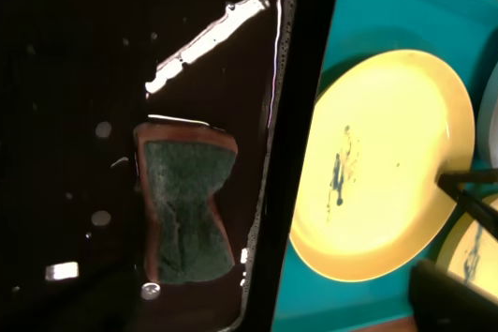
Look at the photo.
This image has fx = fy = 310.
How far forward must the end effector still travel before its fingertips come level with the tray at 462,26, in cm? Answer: 20.8cm
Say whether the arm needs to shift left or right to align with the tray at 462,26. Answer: right
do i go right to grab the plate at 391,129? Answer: yes
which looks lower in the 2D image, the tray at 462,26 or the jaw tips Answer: the jaw tips
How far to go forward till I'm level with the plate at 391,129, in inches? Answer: 6.4in
